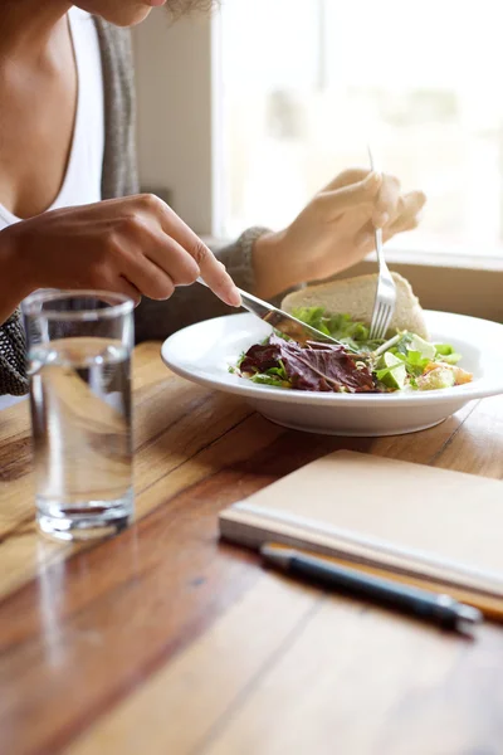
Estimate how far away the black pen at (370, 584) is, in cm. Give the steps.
Edge pixels: (261, 548), (478, 622)
Real span parallel to the image plane ≈ 17.7 cm
Span in the image = √((478 − 261)² + (622 − 548)²) = 229 px
Focal length ≈ 890 px
Distance = focal length × real span / span in the image = 890 × 17.7 / 229 = 68.8 cm
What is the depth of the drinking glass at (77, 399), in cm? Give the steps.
Edge pixels: (77, 292), (93, 536)
Real span parallel to the image plane ≈ 21.0 cm
Span in the image = √((93 − 77)² + (536 − 292)²) = 245 px
Distance = focal length × real span / span in the image = 890 × 21.0 / 245 = 76.3 cm
